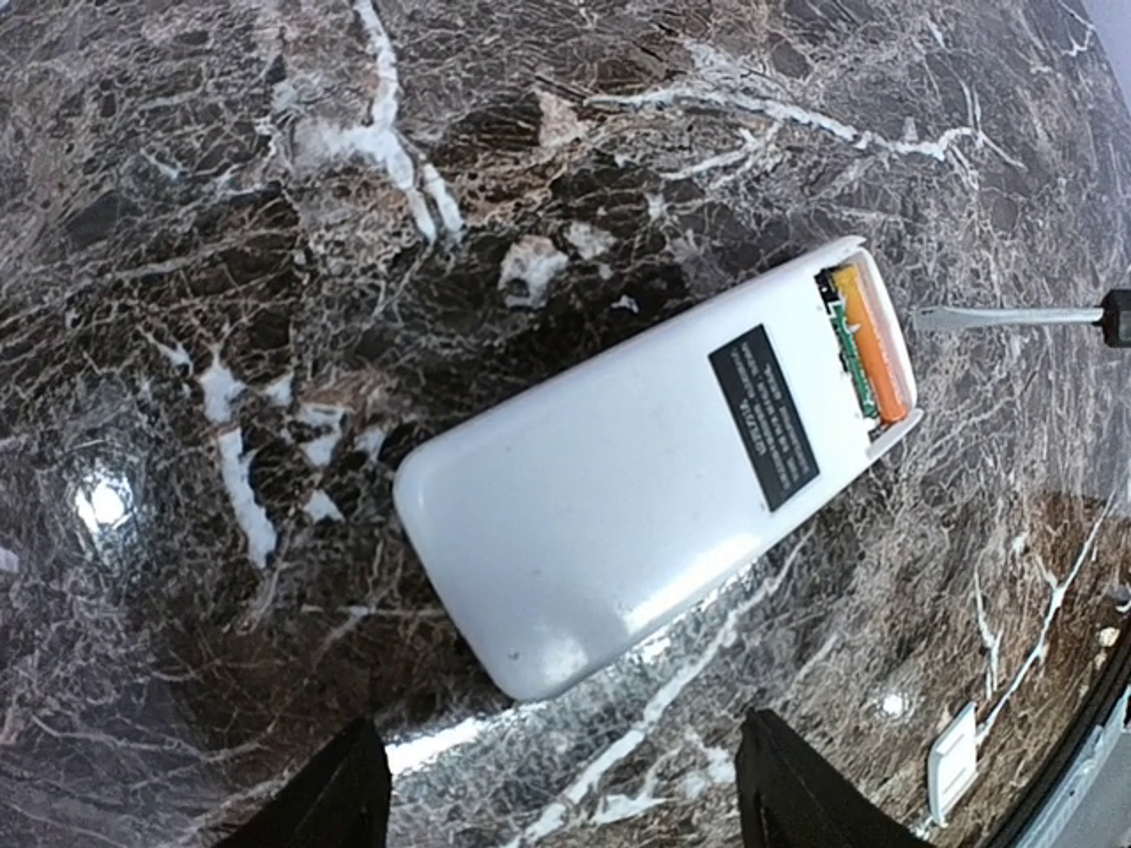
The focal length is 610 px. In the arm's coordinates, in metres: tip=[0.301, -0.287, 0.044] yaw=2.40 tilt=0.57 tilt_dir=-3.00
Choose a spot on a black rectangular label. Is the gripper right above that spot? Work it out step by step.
Black rectangular label: at (748, 370)
Going straight down, the gripper lands at: (536, 714)
Gap right in the image ≈ 0.046 m
Gap up in the image ≈ 0.065 m
Image right, in the arm's axes = (cos(yaw), sin(yaw)) = (cos(2.40), sin(2.40)) = (-0.737, 0.675)
Image up, in the arm's axes = (-sin(yaw), cos(yaw)) = (-0.675, -0.737)
Move = gap right × image right + gap up × image up = 0.046 × (-0.737, 0.675) + 0.065 × (-0.675, -0.737) = (-0.078, -0.017) m
Goal = tip + move = (0.301, -0.287) + (-0.078, -0.017) = (0.223, -0.304) m
Distance to move = √((-0.078)² + (-0.017)²) = 0.080 m
Lined up (within 0.02 m)? 0.080 ≥ 0.02, so no
